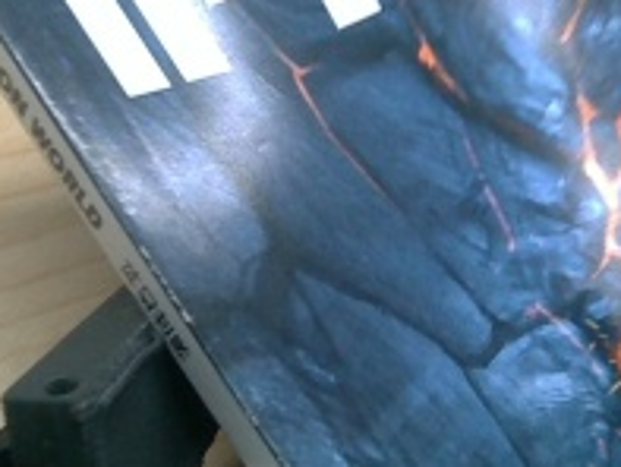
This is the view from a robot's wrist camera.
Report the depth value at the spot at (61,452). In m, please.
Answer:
0.066 meters
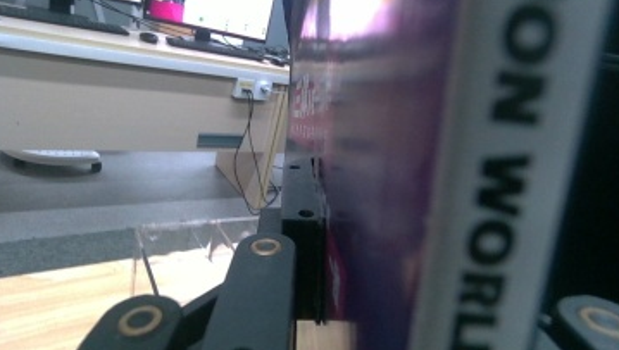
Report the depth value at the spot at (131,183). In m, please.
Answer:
1.826 meters
